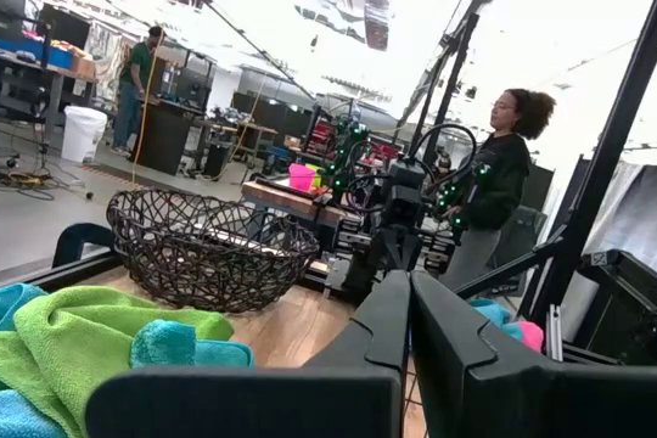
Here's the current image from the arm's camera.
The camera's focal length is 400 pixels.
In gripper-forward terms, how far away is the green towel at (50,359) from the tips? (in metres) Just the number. 0.125
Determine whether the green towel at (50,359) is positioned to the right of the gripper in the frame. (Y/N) N
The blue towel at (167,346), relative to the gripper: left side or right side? left
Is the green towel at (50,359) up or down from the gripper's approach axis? down
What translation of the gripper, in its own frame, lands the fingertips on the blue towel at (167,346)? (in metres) 0.194 left, 0.164 down and 0.188 forward
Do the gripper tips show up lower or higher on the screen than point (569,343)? higher
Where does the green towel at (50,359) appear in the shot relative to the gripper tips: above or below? below
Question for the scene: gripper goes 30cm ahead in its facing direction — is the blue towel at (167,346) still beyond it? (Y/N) N
